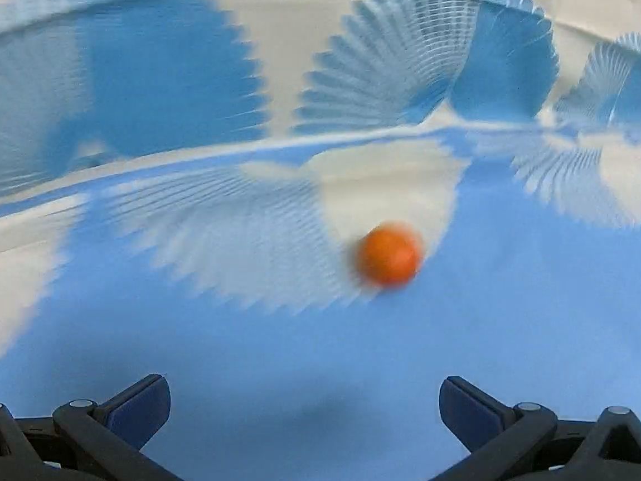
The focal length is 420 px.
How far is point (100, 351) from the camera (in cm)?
22.5
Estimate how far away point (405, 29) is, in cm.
27.5
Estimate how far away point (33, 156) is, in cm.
24.7
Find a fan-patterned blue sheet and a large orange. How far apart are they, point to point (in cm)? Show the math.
Fan-patterned blue sheet: pixel (116, 227), depth ~ 26.7 cm
Large orange: pixel (391, 252), depth ~ 24.5 cm
Gap in the image plane ~ 18.5 cm
Depth gap = 26.7 - 24.5 = 2.2 cm
Straight-line distance = sqrt(gap in the image plane**2 + depth gap**2) = sqrt(18.5**2 + 2.2**2) = 18.6 cm
